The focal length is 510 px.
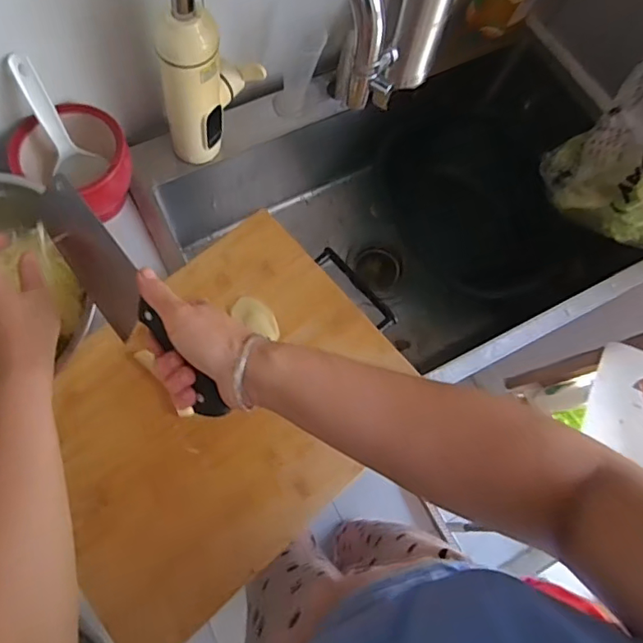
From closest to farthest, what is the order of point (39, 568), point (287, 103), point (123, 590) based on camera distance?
point (39, 568), point (123, 590), point (287, 103)

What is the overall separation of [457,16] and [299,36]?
0.322 meters

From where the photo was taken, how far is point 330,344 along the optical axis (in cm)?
57.6

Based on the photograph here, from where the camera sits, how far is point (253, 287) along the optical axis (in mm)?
585

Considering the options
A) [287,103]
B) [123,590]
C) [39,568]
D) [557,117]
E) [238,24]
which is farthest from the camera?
[557,117]

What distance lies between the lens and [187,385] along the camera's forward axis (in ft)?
1.298

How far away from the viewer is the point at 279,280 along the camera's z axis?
591 millimetres

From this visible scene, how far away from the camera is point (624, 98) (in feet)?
1.993

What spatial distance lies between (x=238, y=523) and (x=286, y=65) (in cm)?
55.4

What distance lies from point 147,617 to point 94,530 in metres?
0.093

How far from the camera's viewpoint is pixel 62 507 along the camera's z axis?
36.9 cm

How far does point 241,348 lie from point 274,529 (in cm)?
24.6

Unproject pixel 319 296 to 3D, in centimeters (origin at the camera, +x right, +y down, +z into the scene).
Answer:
(-0.5, -3.0, 59.2)

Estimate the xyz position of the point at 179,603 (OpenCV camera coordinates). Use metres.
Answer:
(-0.138, 0.265, 0.491)

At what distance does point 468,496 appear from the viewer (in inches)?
13.84

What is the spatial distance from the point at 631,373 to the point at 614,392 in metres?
0.045

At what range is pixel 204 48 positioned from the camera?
455mm

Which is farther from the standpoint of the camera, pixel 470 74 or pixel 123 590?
pixel 470 74

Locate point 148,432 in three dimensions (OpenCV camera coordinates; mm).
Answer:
(-186, 117, 528)

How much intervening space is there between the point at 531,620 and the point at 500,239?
0.775 meters

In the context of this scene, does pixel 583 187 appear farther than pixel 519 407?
Yes

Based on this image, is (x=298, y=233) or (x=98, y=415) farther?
(x=298, y=233)

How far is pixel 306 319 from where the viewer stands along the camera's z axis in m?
0.583
